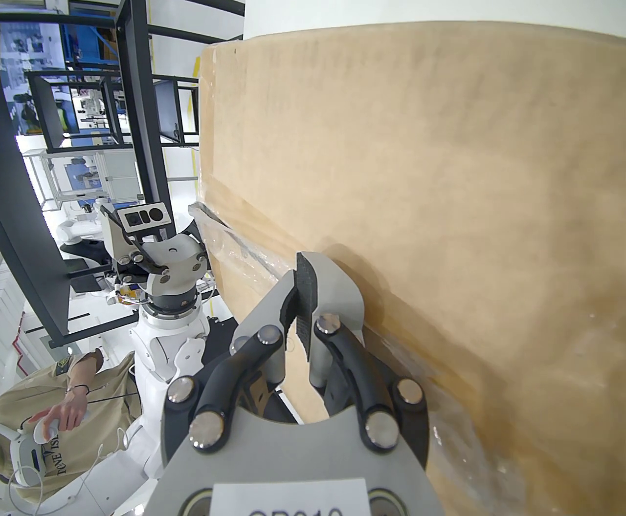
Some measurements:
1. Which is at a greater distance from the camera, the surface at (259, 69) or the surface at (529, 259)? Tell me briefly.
The surface at (259, 69), I'd say.
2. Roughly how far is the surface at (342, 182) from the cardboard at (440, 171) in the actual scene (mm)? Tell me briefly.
Just about 43 millimeters.
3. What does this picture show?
A grey and black robot gripper is up against a brown cardboard surface with clear tape on it, with another robot arm, black metal frames and a person in a tan shirt in the background.
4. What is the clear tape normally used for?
Sealing boxes and packages.
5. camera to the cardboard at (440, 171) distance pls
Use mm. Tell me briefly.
I'd estimate 76 millimeters.
